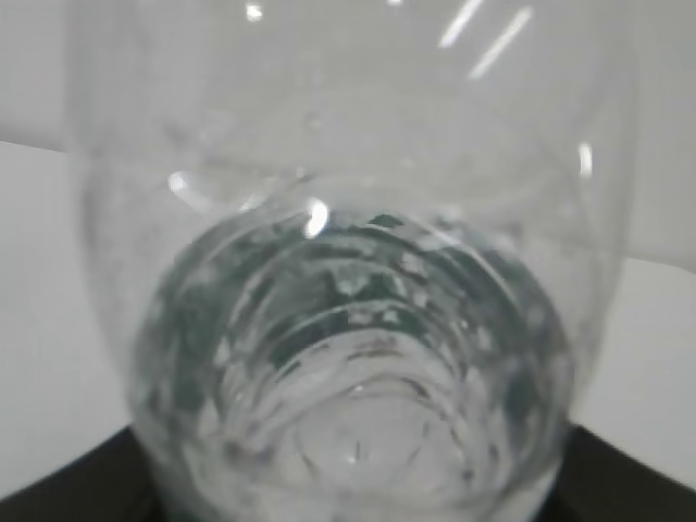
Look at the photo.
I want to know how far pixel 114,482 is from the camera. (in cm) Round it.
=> Depth: 7 centimeters.
